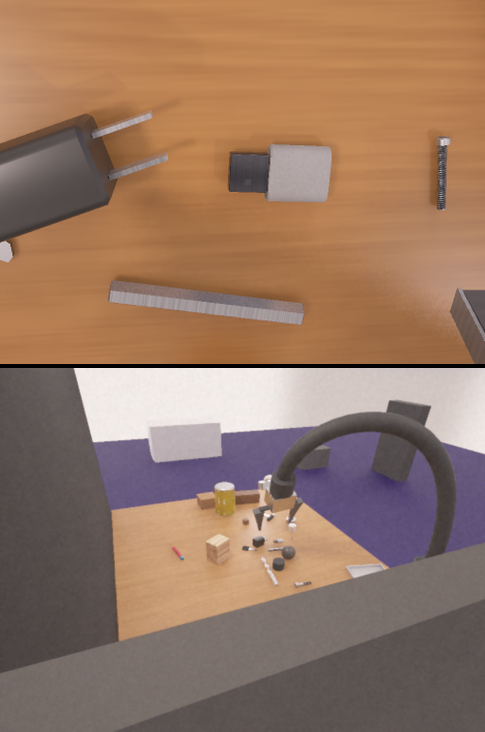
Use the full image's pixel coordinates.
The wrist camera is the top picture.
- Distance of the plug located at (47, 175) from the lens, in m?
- Roughly 0.144 metres from the viewpoint.
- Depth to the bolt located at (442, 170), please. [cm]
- Estimated at 18.4 centimetres.
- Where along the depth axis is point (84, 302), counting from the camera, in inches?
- The depth is 7.2 inches.
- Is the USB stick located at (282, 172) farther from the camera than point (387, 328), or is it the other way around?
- Point (387, 328) is further away.
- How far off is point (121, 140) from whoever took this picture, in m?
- Roughly 0.172 metres.
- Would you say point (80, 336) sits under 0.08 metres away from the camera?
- No
